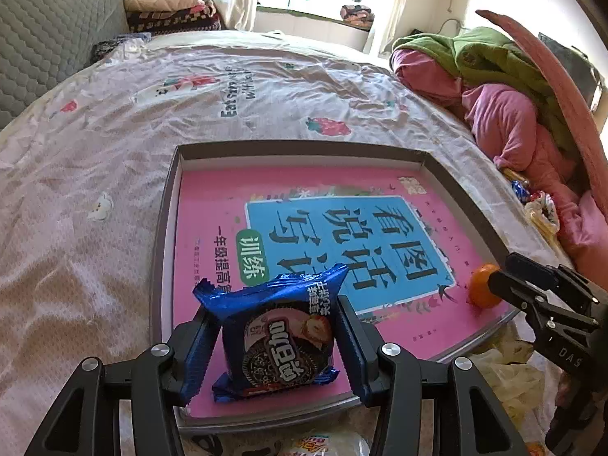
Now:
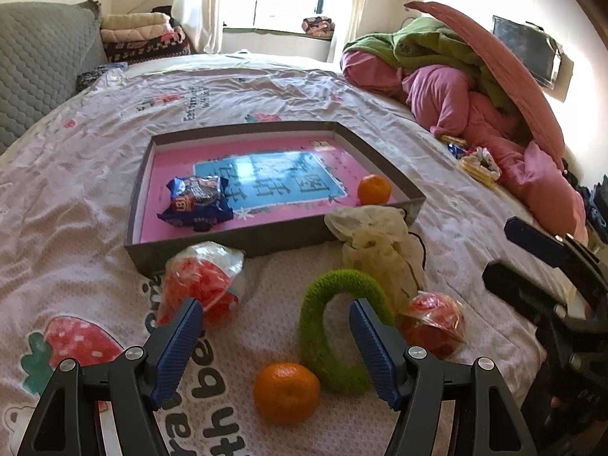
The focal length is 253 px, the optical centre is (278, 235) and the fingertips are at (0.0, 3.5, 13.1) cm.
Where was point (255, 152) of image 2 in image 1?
[330, 189]
